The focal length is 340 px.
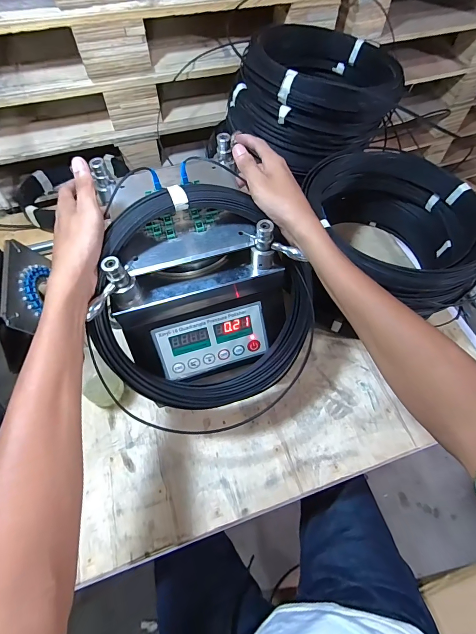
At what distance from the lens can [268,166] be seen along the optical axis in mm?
400

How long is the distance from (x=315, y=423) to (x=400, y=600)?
25.8 centimetres

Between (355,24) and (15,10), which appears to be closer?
(15,10)

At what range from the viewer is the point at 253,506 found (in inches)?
20.91

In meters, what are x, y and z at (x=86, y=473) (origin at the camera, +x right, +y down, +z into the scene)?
(-0.232, 0.236, 0.550)

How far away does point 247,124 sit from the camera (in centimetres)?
64.4

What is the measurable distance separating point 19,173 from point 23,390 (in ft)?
2.92

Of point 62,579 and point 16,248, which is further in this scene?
point 16,248

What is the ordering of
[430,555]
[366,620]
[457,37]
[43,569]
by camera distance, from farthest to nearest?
[430,555]
[457,37]
[366,620]
[43,569]

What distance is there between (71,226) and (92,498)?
0.41 m

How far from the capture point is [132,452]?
0.57 meters

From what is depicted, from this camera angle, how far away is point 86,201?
14.22 inches

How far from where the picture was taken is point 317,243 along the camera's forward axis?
359 millimetres

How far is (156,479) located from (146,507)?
0.127ft

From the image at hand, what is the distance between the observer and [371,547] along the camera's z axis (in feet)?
1.85

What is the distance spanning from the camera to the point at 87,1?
60.3 cm

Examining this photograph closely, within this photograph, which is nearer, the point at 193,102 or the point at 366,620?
the point at 366,620

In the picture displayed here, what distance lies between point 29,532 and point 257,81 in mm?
692

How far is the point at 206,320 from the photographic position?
46.6 centimetres

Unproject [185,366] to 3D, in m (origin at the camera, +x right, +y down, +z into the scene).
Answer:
(-0.074, 0.068, 0.491)

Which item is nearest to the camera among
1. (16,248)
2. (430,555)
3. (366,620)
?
(366,620)

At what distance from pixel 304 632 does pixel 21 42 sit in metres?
1.31

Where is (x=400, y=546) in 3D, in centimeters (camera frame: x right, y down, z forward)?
(54.5, 76.1, 120.7)
